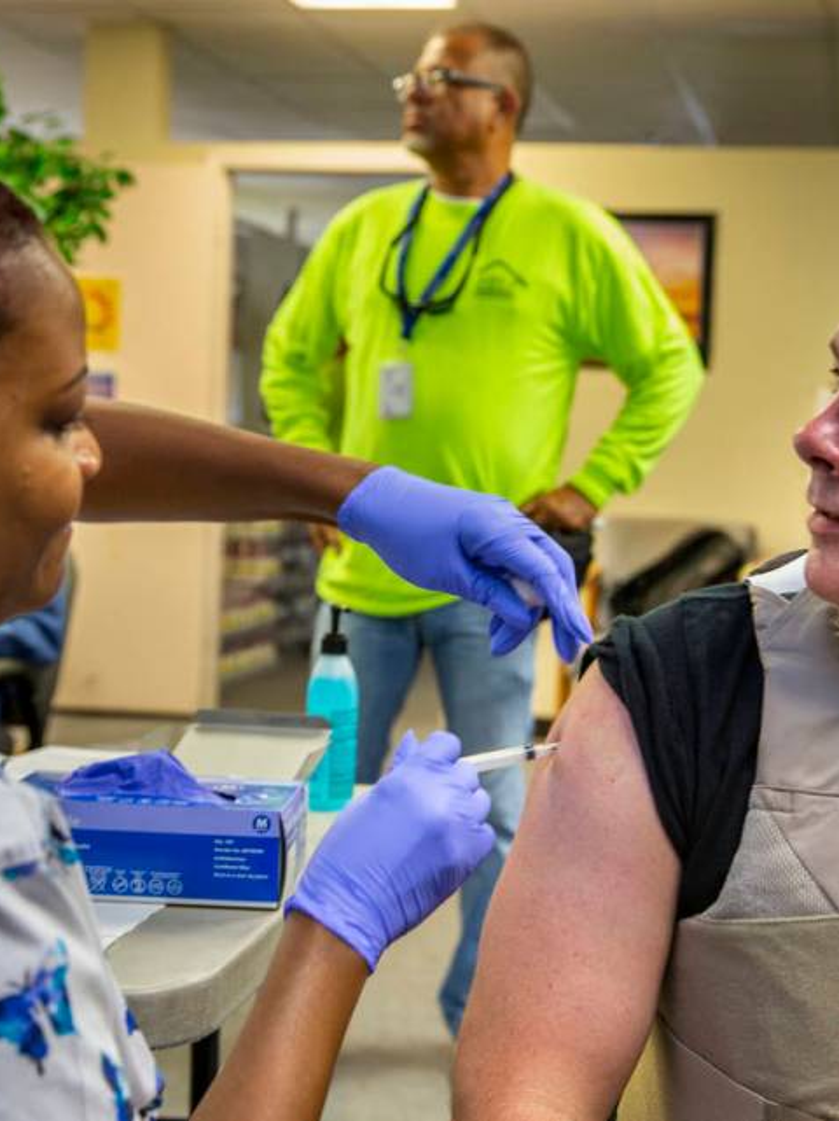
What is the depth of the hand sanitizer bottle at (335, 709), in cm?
202.3
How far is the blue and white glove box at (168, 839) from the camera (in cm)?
134.4
